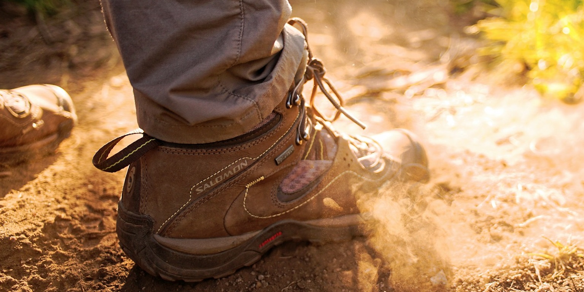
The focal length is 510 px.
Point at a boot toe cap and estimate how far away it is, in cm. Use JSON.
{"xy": [406, 153], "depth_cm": 51.9}
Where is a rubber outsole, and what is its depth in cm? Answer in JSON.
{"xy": [218, 261], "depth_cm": 43.6}
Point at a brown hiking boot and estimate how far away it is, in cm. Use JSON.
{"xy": [252, 188], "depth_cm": 43.5}
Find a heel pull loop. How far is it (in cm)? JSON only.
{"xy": [123, 153], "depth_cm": 40.4}
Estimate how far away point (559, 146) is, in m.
0.622
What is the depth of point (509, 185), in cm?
55.7
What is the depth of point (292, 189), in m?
0.454
